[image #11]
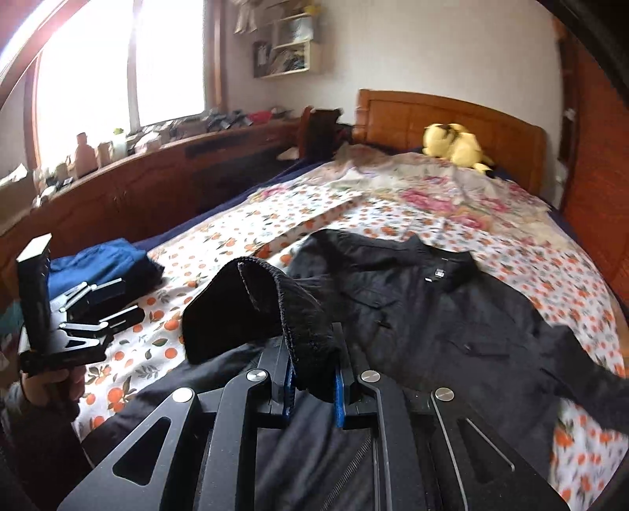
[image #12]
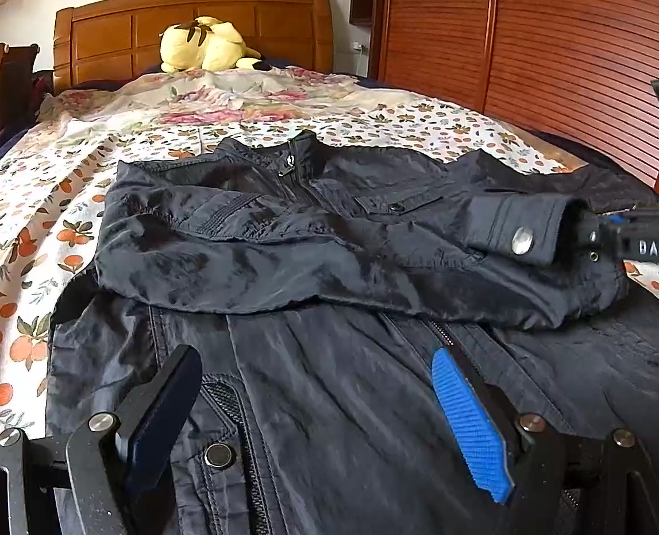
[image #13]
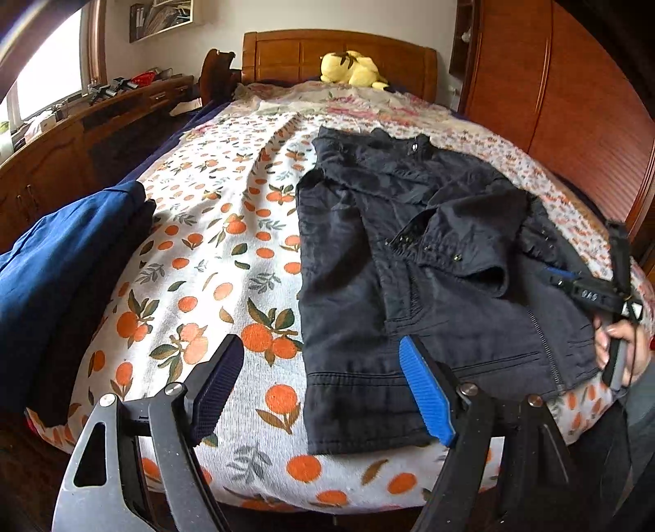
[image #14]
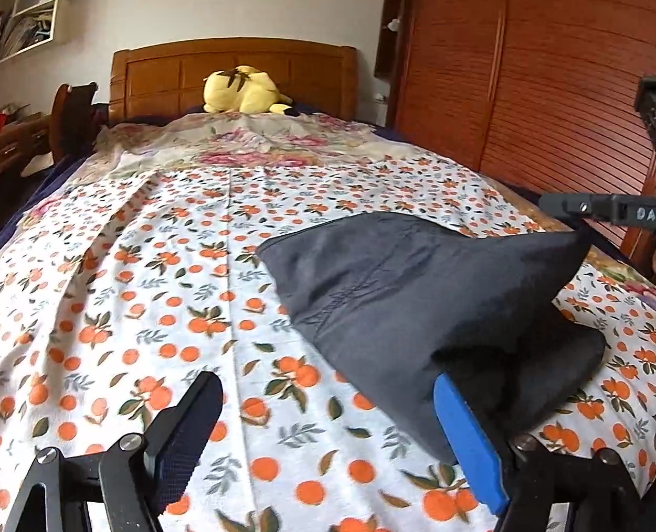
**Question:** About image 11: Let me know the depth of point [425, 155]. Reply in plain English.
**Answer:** It's roughly 124.4 centimeters from the lens.

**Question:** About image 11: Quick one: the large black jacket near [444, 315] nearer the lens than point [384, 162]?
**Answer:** Yes.

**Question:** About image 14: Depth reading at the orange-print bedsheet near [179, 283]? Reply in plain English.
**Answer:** I'd say 37.2 centimeters.

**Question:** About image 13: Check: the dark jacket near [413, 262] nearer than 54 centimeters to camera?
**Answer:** Yes.

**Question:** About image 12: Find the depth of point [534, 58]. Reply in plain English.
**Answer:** Maybe 77.7 centimeters.

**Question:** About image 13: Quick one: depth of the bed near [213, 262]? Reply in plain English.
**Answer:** Close to 24.1 centimeters.

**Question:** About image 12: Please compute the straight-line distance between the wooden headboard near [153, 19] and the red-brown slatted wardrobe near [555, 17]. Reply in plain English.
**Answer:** Around 161.6 centimeters, point to point.

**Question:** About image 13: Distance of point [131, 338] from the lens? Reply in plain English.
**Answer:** Point [131, 338] sits about 17.1 centimeters away.

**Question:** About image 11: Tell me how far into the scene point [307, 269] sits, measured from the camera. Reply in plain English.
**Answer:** Around 42.6 centimeters.

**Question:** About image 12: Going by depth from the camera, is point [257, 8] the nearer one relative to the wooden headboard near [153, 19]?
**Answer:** No.

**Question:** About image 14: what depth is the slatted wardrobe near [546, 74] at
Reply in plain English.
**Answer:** About 72.9 centimeters.

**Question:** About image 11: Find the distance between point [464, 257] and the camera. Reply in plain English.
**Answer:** It's 43.1 centimeters away.

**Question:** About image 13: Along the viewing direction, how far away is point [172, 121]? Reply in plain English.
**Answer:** Approximately 105.5 centimeters.

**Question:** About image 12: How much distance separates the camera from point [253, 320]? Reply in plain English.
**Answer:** Close to 23.0 centimeters.

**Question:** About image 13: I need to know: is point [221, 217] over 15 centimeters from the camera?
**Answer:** Yes.

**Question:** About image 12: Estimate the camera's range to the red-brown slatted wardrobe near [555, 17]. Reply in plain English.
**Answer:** 65.3 centimeters from the camera.

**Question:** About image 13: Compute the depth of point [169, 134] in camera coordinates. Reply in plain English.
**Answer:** Maybe 94.9 centimeters.

